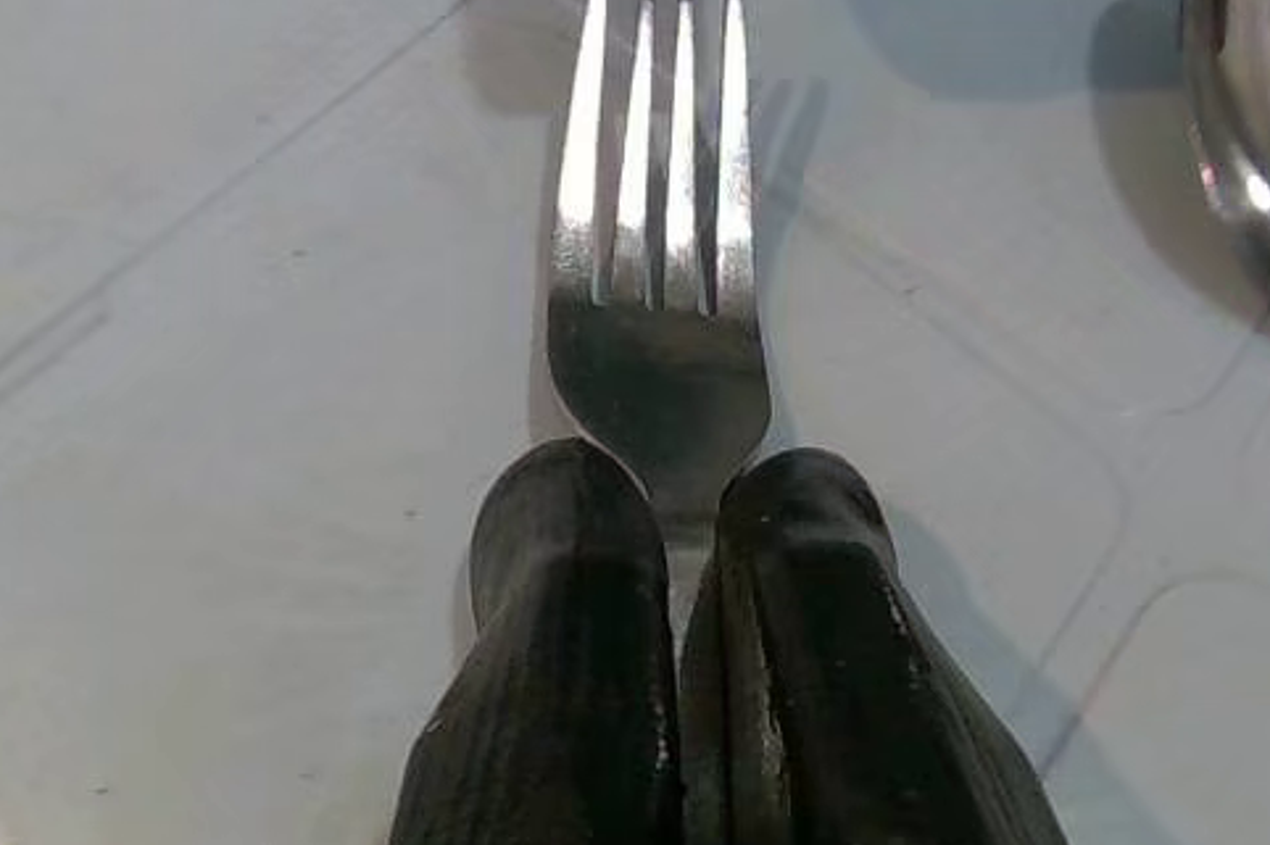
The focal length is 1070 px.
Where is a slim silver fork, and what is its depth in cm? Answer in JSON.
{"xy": [654, 338], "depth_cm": 11.9}
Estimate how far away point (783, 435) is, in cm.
11.5
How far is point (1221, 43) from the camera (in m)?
0.12
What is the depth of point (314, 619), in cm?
10.5
